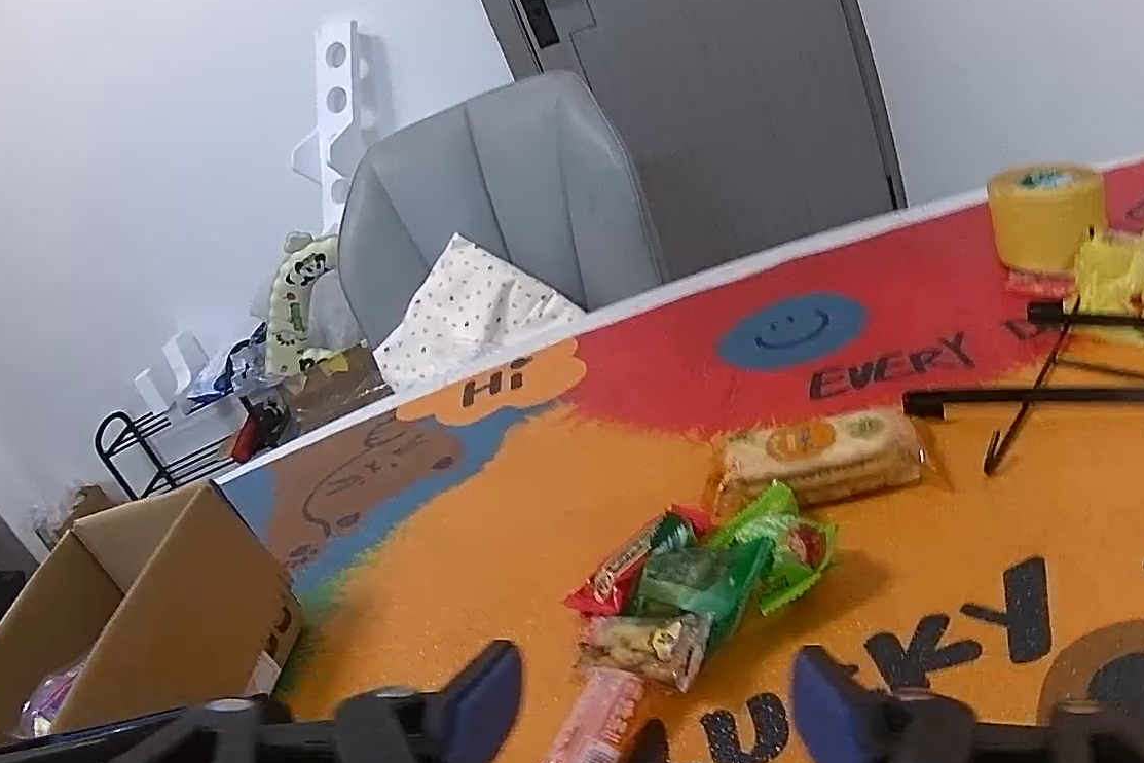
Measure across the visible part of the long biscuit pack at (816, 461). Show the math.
Actual span ≈ 9.0 cm
Opposite edges: (718, 479), (921, 444)
Span in pixels = √((921 − 718)² + (479 − 444)²) = 206 px
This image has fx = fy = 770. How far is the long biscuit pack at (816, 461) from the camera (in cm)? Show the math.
Depth = focal length × actual span ÷ span in pixels = 770 × 9.0 ÷ 206 = 33.6 cm
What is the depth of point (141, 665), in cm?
27.1
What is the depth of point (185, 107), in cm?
161.7
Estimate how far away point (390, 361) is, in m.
1.052
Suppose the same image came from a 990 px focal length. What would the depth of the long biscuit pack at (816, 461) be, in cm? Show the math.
Depth = focal length × actual span ÷ span in pixels = 990 × 9.0 ÷ 206 = 43.3 cm
